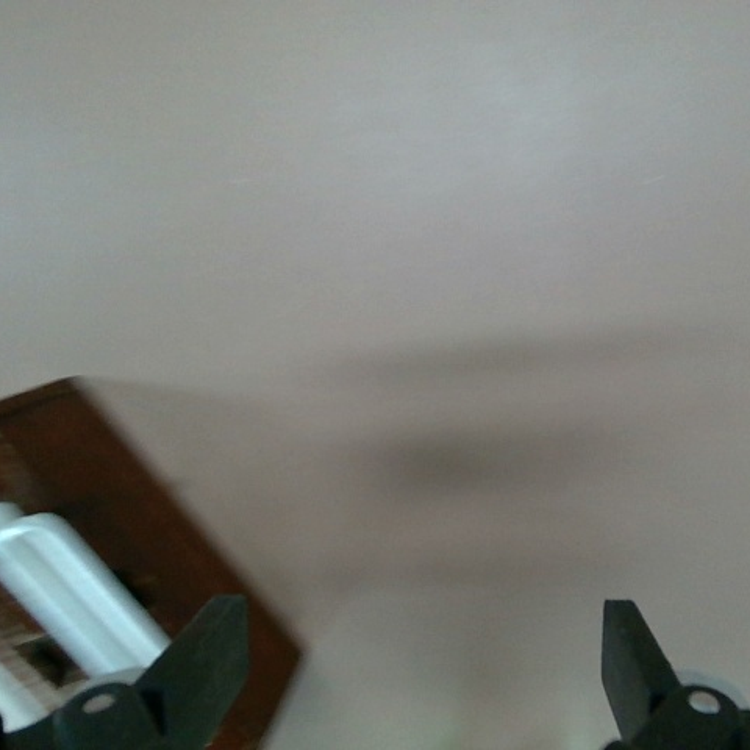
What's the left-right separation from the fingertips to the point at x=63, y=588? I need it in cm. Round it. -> 27 cm left
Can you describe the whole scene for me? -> A plain, pale grey-beige surface fills most of the view, with soft, blurry shadows across it. At the lower left is a dark reddish-brown object, with glossy white elongated pieces on or in front of it. Two dark gripper fingers poke in from the bottom corners.
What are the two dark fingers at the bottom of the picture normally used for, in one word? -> Gripping
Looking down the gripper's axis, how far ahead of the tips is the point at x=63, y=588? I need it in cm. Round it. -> 24 cm
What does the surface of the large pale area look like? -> Mostly smooth with blurry shadows
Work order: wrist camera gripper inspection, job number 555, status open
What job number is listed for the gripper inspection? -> The job number listed is 555.
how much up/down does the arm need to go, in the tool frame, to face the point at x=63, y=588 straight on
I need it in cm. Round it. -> 13 cm down
